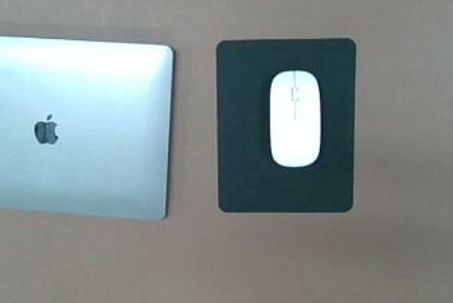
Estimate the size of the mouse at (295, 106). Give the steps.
Actual size ≈ 11.2 cm
Edge pixels: (295, 70), (295, 167)
Size in the image = 167 − 70 = 97 px
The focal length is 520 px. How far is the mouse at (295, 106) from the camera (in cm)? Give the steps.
Depth = focal length × actual size / size in the image = 520 × 11.2 / 97 = 60.0 cm
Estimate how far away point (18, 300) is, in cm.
67.9
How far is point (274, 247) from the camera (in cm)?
65.2
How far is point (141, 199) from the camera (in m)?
0.643
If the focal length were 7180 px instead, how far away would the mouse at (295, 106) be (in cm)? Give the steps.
Depth = focal length × actual size / size in the image = 7180 × 11.2 / 97 = 829.0 cm
